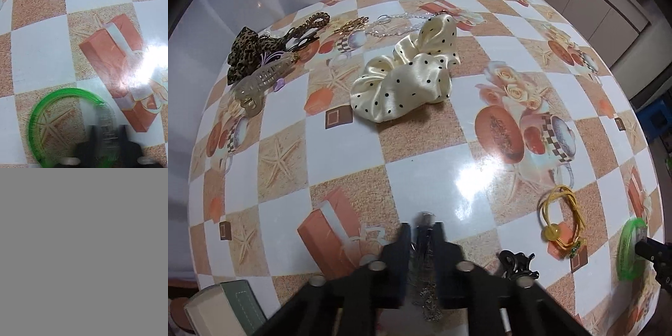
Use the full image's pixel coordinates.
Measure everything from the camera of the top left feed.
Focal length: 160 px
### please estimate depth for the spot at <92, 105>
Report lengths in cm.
13.0

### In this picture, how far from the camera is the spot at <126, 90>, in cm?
12.7

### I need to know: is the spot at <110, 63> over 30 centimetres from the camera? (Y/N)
N.

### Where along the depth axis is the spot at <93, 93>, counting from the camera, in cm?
13.2

